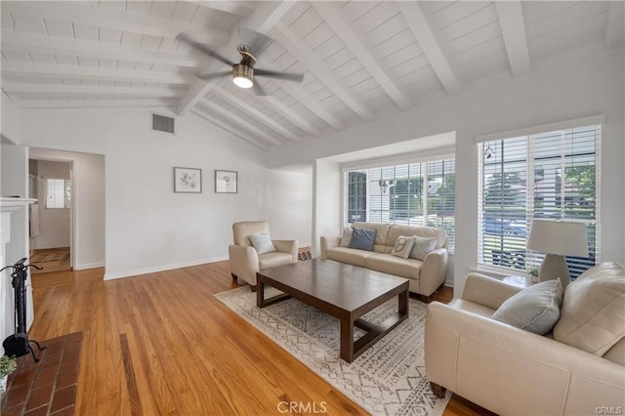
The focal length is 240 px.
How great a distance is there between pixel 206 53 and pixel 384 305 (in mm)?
3292

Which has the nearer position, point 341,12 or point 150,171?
point 341,12

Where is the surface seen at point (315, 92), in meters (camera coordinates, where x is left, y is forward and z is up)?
(-0.05, 3.57, 1.72)

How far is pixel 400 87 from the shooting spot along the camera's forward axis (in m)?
3.11

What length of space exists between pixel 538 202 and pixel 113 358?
4.31 metres

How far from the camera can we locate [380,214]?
5.05m

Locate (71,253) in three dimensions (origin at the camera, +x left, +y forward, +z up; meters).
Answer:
(4.60, 4.59, -0.87)

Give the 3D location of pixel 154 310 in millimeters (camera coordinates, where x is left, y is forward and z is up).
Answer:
(1883, 2871, -1219)

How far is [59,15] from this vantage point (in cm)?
207

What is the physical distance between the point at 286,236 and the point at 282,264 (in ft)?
9.32

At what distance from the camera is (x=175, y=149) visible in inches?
185

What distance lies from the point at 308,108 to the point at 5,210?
3.54m

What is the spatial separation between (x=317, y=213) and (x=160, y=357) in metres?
3.54

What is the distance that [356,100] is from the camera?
3521mm

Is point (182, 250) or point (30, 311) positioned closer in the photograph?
point (30, 311)

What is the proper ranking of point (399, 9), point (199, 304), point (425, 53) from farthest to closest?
point (199, 304), point (425, 53), point (399, 9)

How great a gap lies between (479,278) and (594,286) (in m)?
0.89

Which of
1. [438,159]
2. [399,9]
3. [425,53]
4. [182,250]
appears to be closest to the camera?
[399,9]

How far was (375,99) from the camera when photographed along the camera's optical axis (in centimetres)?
348

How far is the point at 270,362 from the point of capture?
6.38 feet

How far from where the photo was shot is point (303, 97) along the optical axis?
362cm

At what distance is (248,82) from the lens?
7.88 ft

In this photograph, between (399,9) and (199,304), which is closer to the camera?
(399,9)
